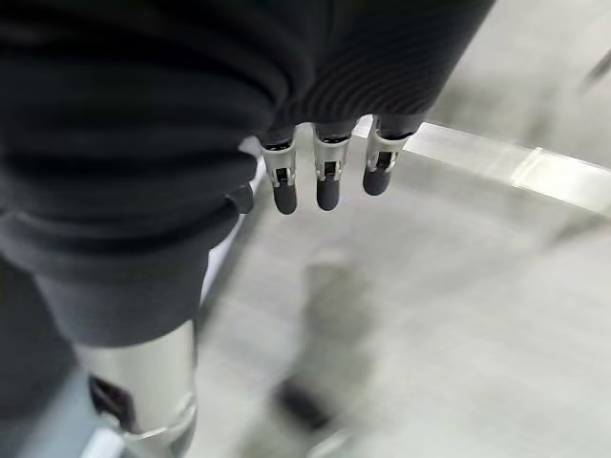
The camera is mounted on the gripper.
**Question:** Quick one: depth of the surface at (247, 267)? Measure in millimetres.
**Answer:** 607 millimetres.

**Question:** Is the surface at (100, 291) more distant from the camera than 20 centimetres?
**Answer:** No.

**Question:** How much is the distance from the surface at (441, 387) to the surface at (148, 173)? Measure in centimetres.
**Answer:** 61.0 centimetres.

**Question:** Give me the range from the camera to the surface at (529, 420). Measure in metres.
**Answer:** 0.509 metres.

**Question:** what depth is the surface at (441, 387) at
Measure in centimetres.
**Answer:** 52.7 centimetres.

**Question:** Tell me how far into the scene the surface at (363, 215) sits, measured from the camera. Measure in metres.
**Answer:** 0.608 metres.

